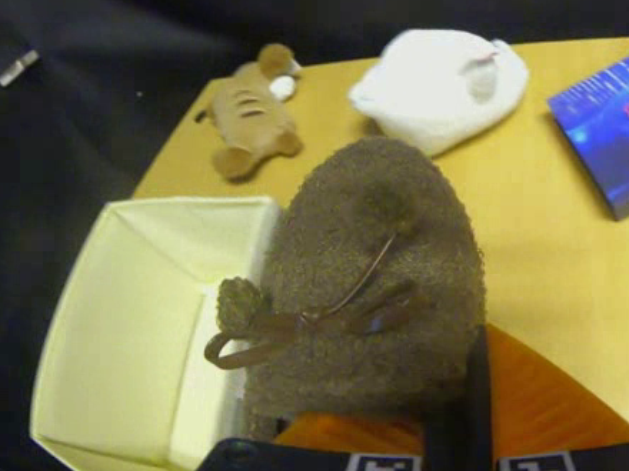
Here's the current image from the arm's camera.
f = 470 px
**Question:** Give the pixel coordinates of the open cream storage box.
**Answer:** (140,326)

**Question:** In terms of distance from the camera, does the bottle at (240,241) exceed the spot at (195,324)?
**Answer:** no bottle visible

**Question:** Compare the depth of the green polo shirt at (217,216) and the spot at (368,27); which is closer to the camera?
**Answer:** not in this picture

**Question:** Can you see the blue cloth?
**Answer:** no

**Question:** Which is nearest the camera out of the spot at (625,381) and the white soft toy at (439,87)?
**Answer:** the spot at (625,381)

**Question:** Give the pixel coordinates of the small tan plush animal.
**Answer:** (250,114)

